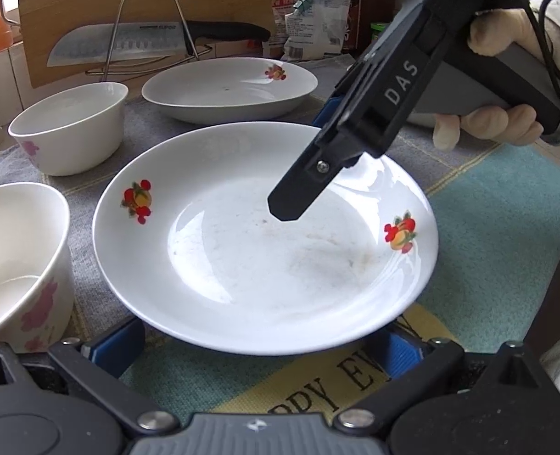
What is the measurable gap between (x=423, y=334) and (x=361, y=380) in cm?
4.2

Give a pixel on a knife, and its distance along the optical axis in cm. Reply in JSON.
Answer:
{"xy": [122, 44], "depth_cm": 33.7}

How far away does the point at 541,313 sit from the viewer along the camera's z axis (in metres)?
0.161

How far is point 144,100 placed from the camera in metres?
0.359

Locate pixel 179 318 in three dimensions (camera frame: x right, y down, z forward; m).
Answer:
(-0.040, 0.037, 0.130)

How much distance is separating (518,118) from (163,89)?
1.092 feet

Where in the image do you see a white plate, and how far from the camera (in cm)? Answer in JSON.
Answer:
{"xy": [260, 251], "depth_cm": 18.5}

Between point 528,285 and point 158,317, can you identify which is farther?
point 528,285

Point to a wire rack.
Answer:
(150, 22)

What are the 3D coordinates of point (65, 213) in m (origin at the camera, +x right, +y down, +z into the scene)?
(-0.094, -0.007, 0.129)

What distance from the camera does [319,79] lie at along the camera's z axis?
1.441 feet

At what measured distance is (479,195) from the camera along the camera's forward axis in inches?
9.75

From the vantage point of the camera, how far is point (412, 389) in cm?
7.1

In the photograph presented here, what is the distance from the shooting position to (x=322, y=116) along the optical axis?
0.243 metres

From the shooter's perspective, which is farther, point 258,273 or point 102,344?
point 258,273

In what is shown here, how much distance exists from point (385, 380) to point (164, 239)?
137 mm

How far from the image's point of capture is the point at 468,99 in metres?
0.164

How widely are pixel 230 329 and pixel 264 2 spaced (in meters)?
0.482

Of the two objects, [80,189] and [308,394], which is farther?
[80,189]

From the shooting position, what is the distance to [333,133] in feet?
0.448
